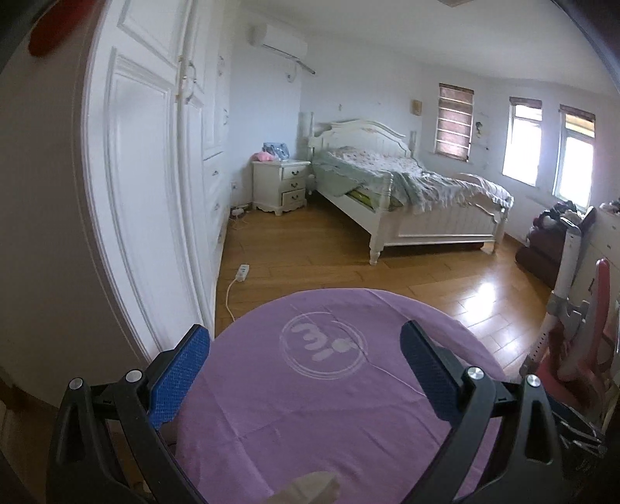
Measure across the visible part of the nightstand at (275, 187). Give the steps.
Actual size: about 67.4 cm
Edge pixels: (251, 188), (306, 187)
Size in the image = sqrt((306 - 251)^2 + (188 - 187)^2) = 55 px
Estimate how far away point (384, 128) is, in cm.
327.4
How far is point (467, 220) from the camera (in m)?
1.913
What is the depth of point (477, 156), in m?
3.037
